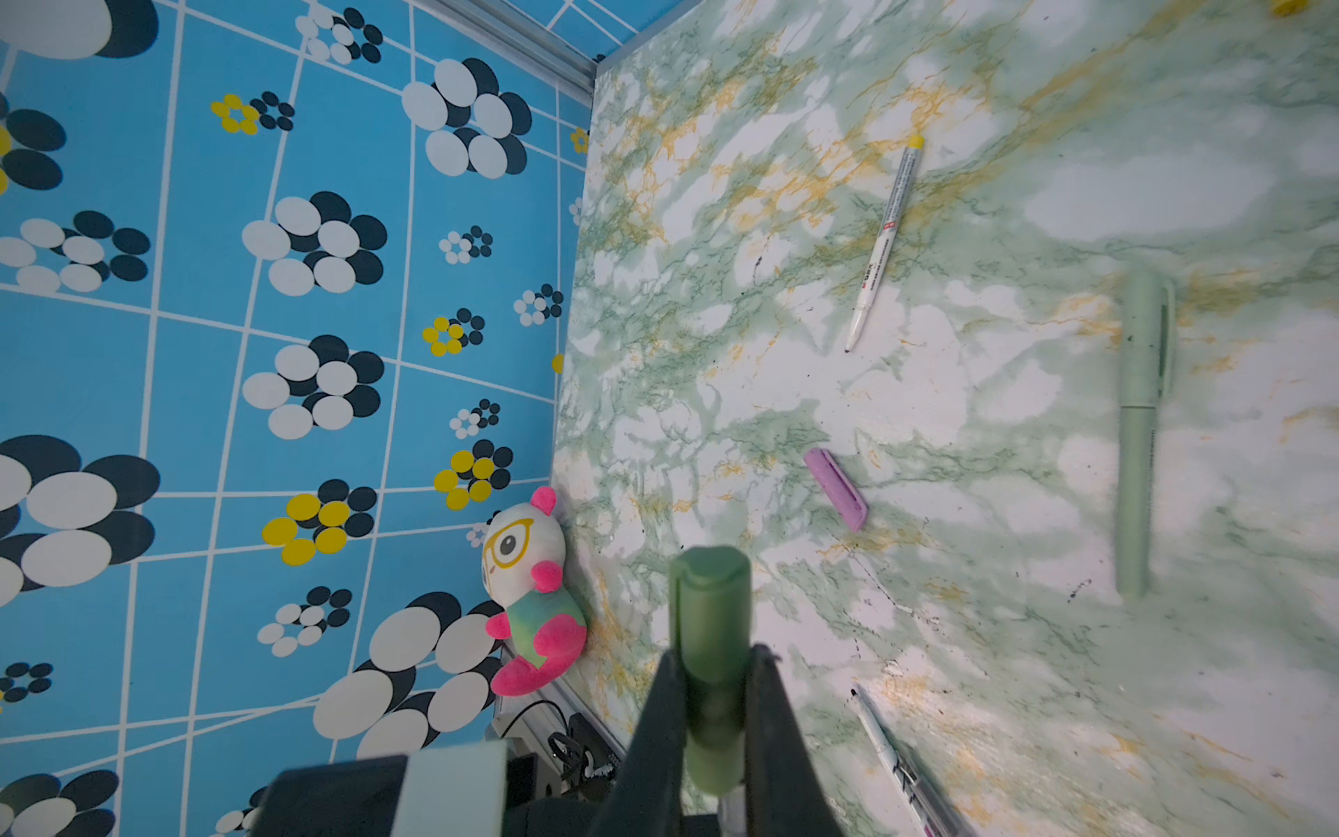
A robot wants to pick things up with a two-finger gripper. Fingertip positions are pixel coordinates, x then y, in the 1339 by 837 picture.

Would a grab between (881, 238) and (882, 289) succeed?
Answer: No

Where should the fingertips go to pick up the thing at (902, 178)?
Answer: [[865, 248], [907, 255]]

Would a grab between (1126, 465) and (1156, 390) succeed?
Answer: No

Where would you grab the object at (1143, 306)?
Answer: [[1094, 428], [1194, 427]]

